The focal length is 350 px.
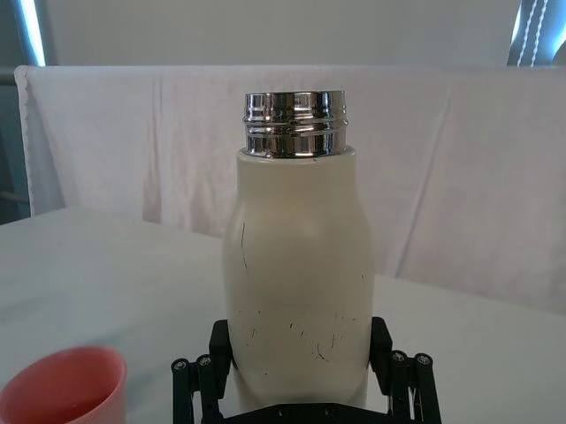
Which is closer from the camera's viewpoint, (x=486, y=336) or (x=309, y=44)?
(x=486, y=336)

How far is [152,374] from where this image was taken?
0.330 metres

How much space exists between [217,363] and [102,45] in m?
1.205

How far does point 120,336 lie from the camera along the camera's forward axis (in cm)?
37.9

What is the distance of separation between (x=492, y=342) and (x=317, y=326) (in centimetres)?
35.2

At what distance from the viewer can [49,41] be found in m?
1.129

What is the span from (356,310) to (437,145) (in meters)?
0.437

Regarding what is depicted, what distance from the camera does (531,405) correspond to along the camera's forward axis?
12.23 inches

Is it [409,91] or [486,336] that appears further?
[409,91]

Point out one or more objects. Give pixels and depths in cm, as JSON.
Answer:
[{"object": "thermos", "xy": [295, 291], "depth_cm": 13.2}]

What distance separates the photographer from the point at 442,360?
0.361m

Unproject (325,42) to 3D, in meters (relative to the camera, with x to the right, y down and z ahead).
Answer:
(0.091, -0.399, 0.790)

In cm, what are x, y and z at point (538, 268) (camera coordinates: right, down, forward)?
(36.4, 7.4, 49.8)

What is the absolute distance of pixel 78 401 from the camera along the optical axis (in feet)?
0.790

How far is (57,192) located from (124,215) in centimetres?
22.6

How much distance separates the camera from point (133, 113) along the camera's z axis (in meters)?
0.737

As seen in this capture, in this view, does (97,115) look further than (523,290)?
Yes

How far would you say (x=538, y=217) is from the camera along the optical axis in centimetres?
48.1
